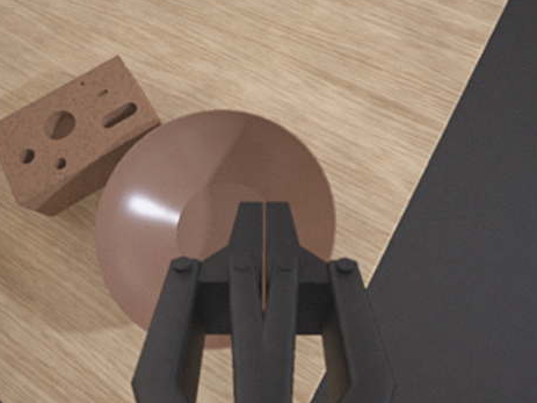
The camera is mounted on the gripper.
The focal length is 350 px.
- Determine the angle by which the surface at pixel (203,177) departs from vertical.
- Approximately 49°.
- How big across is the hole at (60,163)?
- Approximately 1 cm.
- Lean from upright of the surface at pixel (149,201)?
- Approximately 45°.
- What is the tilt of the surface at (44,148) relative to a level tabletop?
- Approximately 0°.
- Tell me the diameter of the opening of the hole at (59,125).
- Approximately 3 cm.
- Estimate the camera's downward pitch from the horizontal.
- Approximately 74°.
